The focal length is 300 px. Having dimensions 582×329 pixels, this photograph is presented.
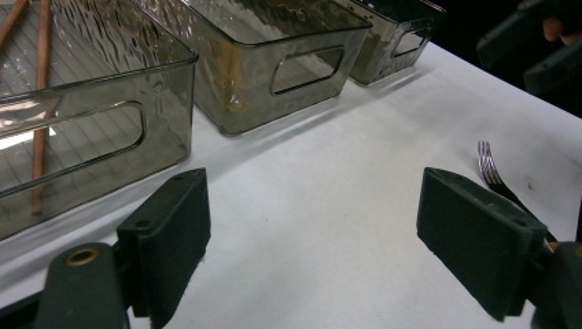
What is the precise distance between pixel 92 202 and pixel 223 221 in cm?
7.3

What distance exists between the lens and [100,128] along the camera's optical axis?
203 mm

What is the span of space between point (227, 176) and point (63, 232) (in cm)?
9.5

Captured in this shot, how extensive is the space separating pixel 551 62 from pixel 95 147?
0.310m

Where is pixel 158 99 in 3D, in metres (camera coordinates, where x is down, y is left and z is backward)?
(-0.034, 0.068, -0.152)

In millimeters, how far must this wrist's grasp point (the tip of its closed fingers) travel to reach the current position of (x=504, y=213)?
60

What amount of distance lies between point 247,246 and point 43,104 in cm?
11.7

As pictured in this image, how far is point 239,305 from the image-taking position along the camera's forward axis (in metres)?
0.151

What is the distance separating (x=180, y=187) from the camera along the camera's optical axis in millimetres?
84

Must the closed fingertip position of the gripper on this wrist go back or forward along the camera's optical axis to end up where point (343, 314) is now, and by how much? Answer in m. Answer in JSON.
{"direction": "forward", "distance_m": 0.048}

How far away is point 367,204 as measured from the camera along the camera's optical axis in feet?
0.726

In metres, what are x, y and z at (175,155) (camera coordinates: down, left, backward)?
(-0.006, 0.075, -0.193)

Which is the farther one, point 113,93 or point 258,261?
point 258,261

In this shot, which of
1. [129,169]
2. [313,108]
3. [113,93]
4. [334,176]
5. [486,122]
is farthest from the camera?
[486,122]

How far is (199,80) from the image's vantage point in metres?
0.224

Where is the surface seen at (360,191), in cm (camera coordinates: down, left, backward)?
(2.0, -5.3, -22.9)

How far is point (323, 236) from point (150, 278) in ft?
0.458

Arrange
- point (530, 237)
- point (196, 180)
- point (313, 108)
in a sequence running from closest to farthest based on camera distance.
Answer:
point (530, 237) < point (196, 180) < point (313, 108)

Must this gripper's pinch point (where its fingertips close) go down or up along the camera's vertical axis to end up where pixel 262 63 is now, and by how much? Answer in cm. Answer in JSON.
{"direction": "up", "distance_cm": 7.5}

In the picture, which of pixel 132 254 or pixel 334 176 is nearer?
pixel 132 254

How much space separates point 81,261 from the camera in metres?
0.061

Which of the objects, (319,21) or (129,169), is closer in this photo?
(129,169)

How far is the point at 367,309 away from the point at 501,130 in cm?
31.8

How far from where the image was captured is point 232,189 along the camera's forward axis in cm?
20.0

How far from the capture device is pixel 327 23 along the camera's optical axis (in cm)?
29.9

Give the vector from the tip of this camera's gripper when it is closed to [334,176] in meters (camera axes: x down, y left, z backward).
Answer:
(0.001, -0.024, -0.121)

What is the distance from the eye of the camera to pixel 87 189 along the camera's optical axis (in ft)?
0.516
